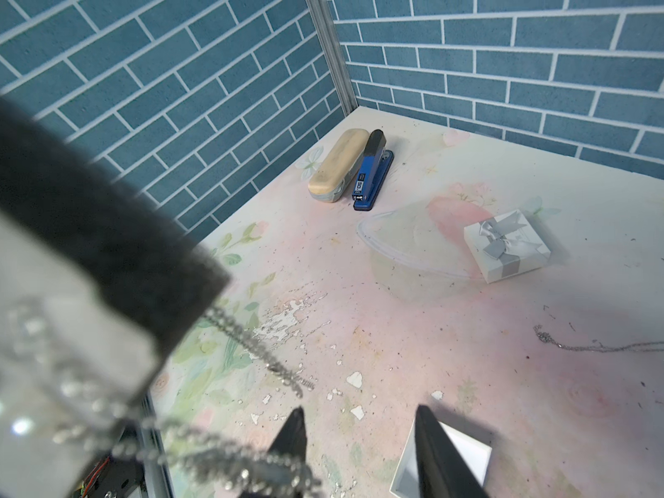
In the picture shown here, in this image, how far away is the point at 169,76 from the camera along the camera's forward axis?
1.834 ft

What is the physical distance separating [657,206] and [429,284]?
0.304m

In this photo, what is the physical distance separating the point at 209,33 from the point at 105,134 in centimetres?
26.0

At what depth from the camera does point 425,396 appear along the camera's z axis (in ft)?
1.015

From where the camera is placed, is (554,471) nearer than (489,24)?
Yes

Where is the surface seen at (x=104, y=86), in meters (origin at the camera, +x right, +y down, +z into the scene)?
(-0.384, -0.257, 0.516)

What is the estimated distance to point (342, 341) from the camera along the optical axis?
0.387m

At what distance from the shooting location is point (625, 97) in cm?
34.5

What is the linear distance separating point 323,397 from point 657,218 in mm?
475

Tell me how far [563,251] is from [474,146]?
0.246 meters

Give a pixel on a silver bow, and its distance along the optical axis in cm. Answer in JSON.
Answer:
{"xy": [507, 246], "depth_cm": 34.1}

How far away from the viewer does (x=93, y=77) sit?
50.5cm

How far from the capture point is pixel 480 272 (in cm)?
37.1

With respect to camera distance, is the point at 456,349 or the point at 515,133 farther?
the point at 515,133

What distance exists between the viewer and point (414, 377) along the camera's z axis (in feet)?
1.069

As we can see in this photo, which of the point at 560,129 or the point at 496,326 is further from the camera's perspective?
the point at 560,129

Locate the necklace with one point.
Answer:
(261, 349)

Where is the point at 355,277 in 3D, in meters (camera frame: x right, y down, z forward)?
(0.040, 0.042, 0.441)

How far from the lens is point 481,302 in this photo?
34.7cm
